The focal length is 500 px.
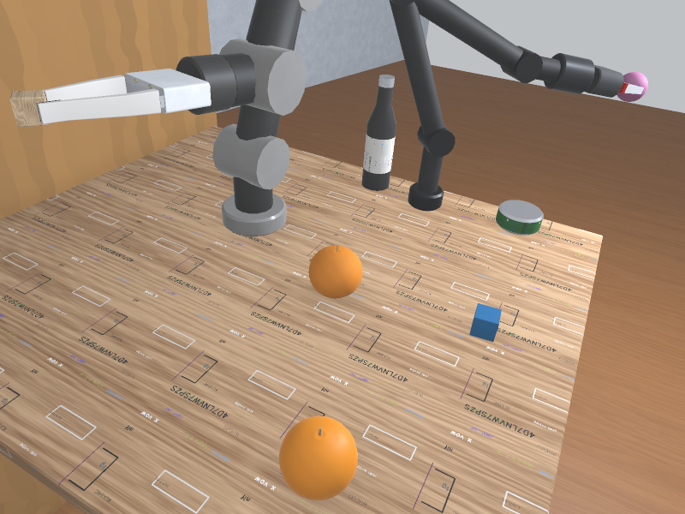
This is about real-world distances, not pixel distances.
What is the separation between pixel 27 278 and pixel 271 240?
38.2cm

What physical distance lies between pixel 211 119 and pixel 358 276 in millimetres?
774

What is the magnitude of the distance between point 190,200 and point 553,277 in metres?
0.69

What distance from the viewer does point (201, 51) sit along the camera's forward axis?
3.931ft

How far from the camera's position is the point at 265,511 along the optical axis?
19.54 inches

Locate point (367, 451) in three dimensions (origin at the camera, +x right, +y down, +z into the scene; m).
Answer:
(0.028, 0.216, 0.559)

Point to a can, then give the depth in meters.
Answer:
[519,217], 0.947 meters

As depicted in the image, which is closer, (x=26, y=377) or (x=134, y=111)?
(x=134, y=111)

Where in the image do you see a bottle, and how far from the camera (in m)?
(380, 138), 1.008 m

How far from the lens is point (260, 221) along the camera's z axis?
883mm

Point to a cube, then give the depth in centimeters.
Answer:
[485, 322], 70.1 centimeters

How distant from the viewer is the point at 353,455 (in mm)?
492

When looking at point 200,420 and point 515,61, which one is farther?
point 515,61

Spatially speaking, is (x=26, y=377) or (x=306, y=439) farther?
(x=26, y=377)

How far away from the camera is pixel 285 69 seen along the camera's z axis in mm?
702

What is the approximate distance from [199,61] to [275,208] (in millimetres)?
327

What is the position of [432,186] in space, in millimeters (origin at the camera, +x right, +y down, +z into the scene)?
(180, -141, 998)

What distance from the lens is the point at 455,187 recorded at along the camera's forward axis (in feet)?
9.48

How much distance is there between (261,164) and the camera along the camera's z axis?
822 millimetres

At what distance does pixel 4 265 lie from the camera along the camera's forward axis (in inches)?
31.07
